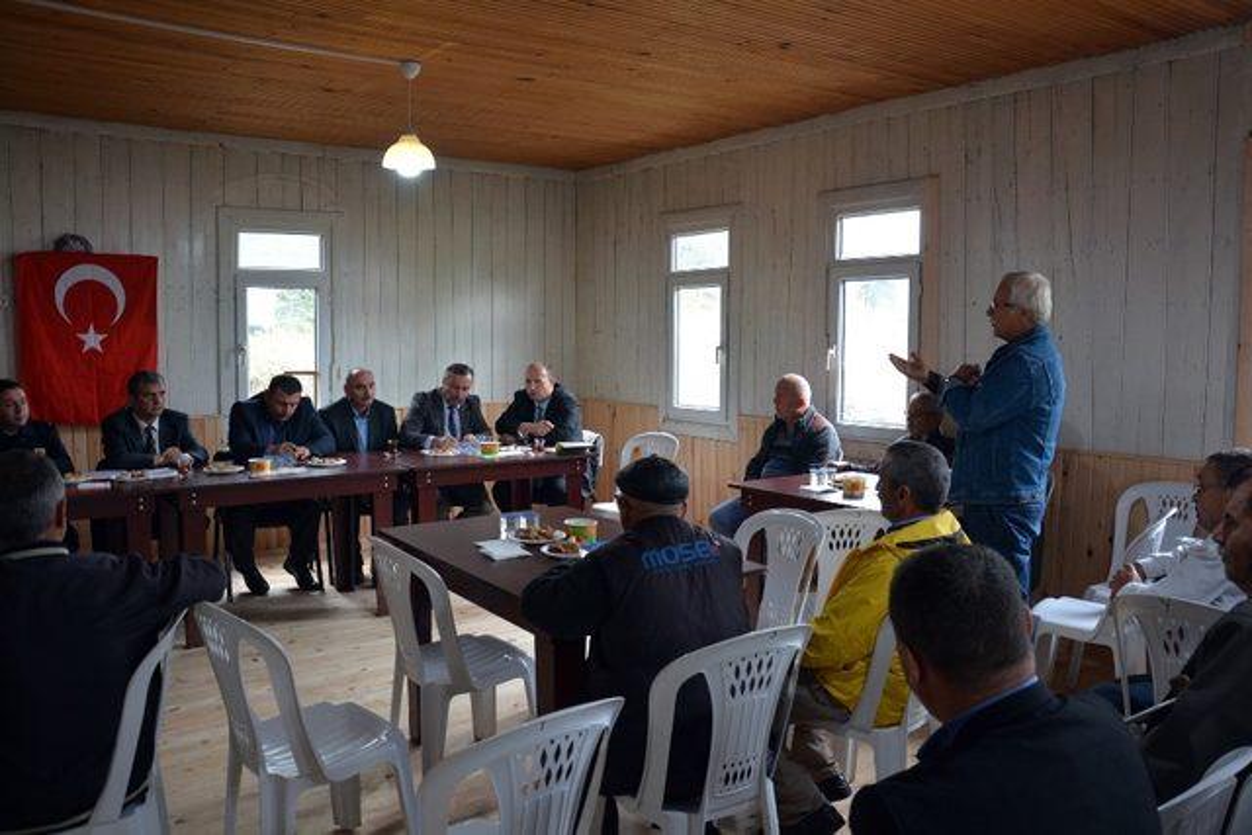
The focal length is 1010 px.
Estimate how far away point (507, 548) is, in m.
3.279
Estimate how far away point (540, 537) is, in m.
3.428
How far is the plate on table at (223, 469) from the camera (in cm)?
501.6
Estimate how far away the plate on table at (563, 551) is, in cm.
322.9
